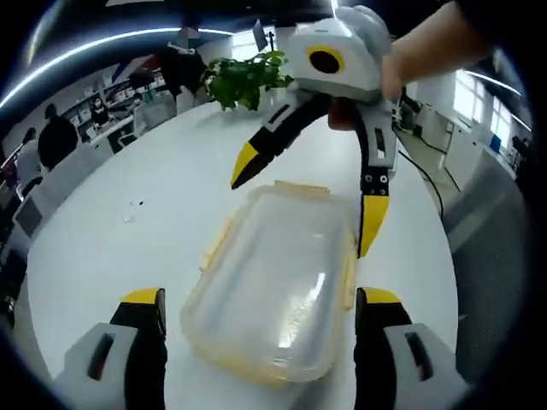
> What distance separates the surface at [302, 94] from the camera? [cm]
17 centimeters.
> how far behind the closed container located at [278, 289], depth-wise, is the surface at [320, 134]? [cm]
34 centimeters.
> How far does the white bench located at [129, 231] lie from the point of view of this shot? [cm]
27 centimeters.
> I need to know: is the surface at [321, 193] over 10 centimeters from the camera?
Yes.
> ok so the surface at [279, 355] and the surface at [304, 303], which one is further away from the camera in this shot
The surface at [304, 303].
